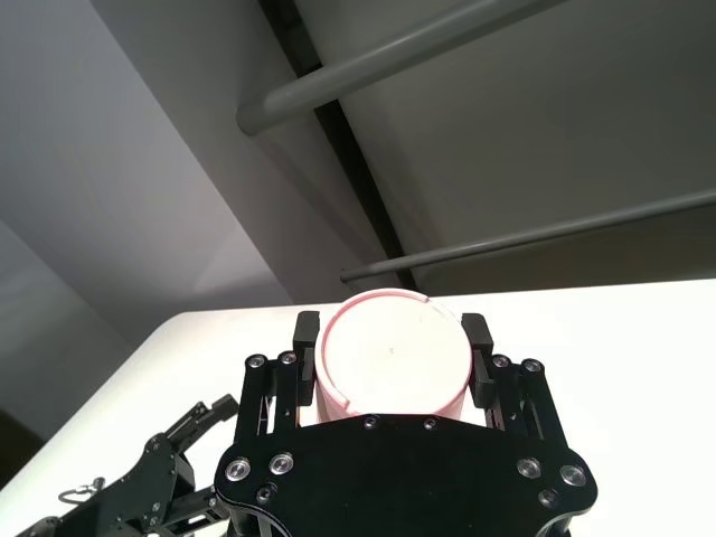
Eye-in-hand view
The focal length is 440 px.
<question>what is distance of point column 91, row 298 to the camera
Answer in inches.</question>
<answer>35.7</answer>
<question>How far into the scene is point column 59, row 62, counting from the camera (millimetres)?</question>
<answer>561</answer>
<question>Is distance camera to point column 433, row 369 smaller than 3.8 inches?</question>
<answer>No</answer>
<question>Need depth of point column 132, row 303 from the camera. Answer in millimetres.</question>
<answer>888</answer>
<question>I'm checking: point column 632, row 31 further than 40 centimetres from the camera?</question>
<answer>Yes</answer>
